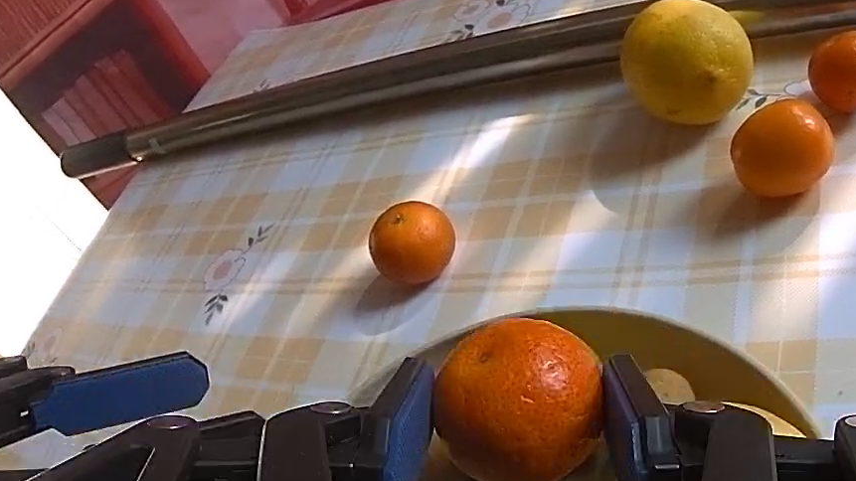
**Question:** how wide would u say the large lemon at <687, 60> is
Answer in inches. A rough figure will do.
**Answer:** 2

